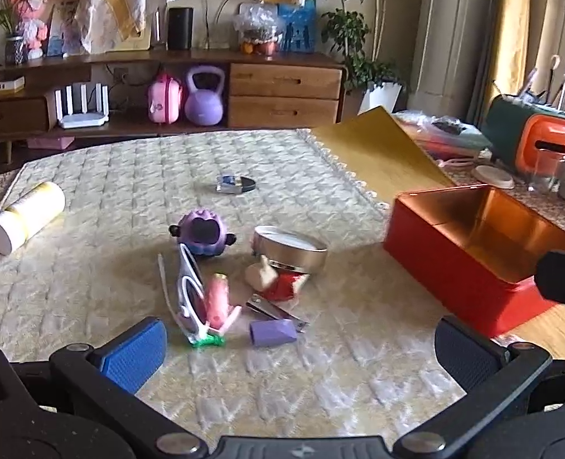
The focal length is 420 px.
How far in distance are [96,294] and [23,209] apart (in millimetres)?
149

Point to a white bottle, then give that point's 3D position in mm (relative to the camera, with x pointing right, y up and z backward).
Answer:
[27,217], at (-289, 12, -410)

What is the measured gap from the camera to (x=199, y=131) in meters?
1.777

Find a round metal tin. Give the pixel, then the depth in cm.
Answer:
[289,248], 37.9 cm

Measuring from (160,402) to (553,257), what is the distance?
0.261 metres

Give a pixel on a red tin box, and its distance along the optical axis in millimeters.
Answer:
(468, 262), 355 millimeters

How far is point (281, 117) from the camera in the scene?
1824 mm

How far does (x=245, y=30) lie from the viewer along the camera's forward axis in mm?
1692

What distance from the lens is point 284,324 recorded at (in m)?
0.338

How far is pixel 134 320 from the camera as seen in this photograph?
1.124 feet

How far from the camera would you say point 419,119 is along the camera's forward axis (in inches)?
31.50

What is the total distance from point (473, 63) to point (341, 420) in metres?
1.905

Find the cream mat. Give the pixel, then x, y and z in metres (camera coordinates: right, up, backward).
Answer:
[111,273], at (-0.172, -0.045, -0.395)

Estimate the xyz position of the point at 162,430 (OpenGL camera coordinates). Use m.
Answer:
(-0.021, -0.035, -0.064)

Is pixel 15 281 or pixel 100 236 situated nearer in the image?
pixel 15 281

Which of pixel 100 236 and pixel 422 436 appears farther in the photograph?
pixel 100 236

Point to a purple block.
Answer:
(273, 332)

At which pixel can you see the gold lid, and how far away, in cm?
(378, 153), 75.0 cm

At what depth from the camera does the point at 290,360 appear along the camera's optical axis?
0.320 metres

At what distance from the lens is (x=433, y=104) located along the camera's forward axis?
73.32 inches

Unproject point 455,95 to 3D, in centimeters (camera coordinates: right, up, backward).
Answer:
(82.2, 63.9, -179.8)

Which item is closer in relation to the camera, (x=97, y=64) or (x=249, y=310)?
(x=249, y=310)

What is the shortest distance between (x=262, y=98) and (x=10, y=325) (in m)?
1.610
